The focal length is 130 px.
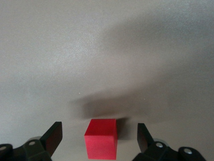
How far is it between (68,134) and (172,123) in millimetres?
149

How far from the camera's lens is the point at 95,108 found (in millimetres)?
177

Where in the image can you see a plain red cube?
[101, 138]

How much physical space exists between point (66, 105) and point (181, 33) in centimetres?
16.8

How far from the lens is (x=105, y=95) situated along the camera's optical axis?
0.556ft

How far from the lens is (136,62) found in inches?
6.01

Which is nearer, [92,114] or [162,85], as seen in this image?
[162,85]

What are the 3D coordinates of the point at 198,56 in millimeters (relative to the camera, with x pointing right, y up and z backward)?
(100, 28, -141)

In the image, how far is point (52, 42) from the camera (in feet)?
0.525

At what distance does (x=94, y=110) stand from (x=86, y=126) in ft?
0.096

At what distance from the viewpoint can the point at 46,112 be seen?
0.189 m

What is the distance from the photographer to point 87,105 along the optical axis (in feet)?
0.580

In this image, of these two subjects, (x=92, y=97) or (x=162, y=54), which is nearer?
(x=162, y=54)

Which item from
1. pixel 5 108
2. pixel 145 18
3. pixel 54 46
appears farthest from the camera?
pixel 5 108

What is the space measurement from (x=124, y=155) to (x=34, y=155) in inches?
5.61

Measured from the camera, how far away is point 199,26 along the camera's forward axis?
13.3 cm

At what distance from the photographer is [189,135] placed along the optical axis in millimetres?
168

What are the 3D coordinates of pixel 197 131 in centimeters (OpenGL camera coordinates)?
(11.4, -6.3, -16.5)
